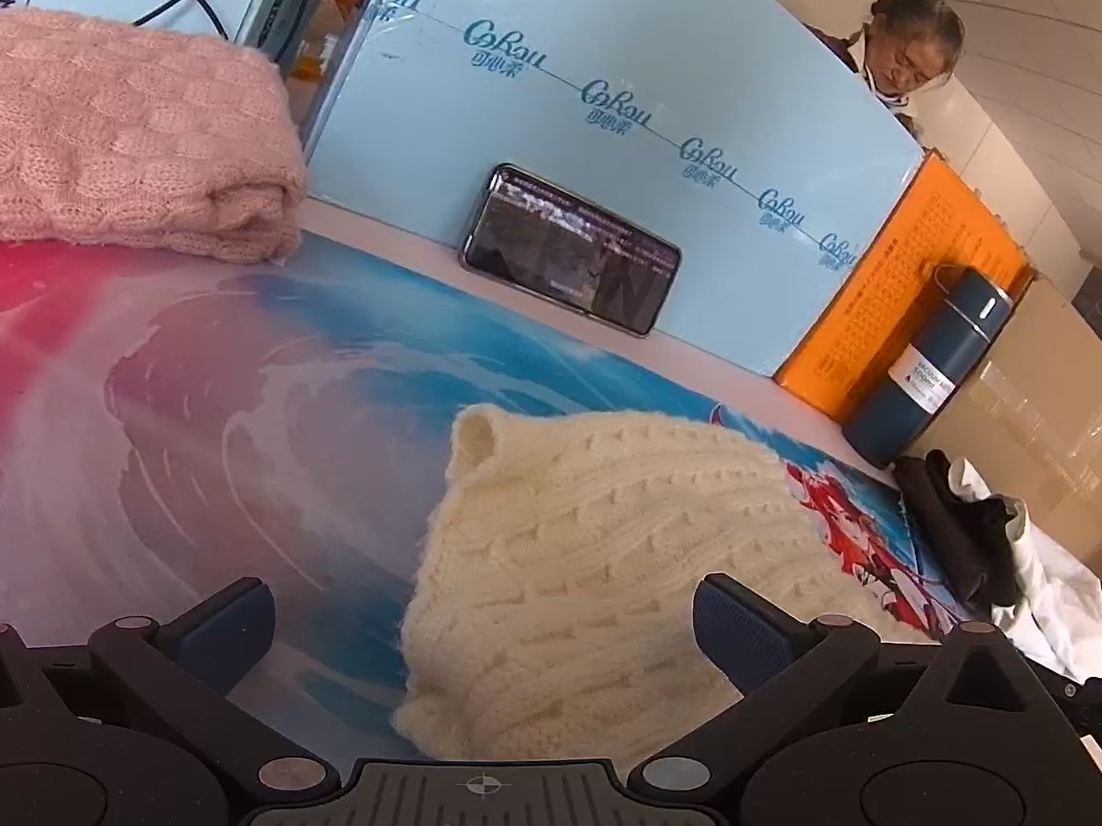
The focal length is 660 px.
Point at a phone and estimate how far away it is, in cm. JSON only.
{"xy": [535, 237], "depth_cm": 42.8}
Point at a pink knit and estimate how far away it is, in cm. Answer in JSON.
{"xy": [33, 122], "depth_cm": 18.6}
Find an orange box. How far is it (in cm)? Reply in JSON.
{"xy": [940, 221], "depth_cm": 50.7}
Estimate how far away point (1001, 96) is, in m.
3.034
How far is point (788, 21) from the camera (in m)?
0.372
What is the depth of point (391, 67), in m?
0.353
